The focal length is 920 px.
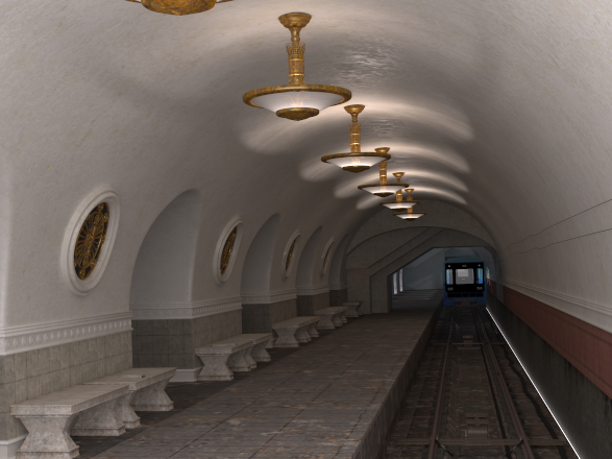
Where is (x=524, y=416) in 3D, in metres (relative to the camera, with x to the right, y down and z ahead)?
(3.86, 3.31, 16.29)

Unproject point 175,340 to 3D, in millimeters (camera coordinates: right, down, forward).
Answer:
(-2039, 1737, 14370)

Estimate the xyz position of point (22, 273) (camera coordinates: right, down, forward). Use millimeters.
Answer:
(-2693, 421, 8725)

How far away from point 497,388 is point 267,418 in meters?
10.2

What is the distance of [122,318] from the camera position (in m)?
11.3

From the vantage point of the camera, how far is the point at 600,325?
31.7 ft

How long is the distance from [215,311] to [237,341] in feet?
2.14

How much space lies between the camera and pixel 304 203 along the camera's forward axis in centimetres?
2065

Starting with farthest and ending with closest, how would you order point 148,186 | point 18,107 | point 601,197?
point 148,186
point 601,197
point 18,107

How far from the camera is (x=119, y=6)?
719 centimetres

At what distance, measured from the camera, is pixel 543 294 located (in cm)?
1632

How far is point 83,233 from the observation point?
9.91 metres

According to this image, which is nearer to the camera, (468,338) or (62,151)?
(62,151)

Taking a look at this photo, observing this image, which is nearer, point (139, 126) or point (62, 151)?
point (62, 151)

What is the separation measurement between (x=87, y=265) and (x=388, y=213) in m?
22.9

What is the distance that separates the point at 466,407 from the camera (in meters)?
18.3

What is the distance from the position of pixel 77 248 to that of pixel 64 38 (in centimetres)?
321

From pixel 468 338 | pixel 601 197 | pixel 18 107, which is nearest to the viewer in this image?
pixel 18 107

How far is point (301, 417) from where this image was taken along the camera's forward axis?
10.4m

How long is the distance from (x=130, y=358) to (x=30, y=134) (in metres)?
4.46

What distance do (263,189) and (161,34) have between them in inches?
329

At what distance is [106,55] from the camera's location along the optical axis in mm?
7889
